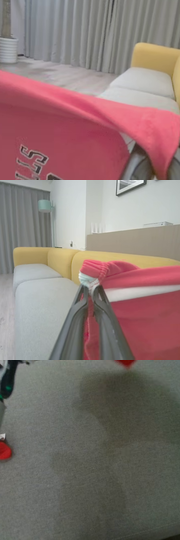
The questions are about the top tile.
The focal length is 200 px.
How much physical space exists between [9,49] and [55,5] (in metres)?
1.11

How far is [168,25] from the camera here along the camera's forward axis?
322.7cm

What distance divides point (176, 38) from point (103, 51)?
1.28m

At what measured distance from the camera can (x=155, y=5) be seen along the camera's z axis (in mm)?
3242

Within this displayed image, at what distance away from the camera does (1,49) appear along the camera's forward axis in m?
3.30

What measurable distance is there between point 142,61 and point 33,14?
7.277ft

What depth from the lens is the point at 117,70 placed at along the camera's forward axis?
3.69 m

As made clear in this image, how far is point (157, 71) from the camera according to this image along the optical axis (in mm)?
2422

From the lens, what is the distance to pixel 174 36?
10.575ft

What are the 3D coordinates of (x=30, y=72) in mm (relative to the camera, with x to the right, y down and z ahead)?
(-757, -230, 3108)

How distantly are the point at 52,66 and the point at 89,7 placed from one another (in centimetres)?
116.6

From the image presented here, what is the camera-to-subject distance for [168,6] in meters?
3.17

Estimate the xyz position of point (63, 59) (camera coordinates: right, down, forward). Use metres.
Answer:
(-0.432, -0.549, 3.958)

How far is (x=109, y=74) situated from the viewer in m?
3.61

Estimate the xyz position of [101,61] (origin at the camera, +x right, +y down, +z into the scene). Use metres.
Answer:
(0.211, -0.506, 3.757)

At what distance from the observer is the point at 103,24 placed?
3.61 meters

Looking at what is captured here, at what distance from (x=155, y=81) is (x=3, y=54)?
91.72 inches

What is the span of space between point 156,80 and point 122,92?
714 mm
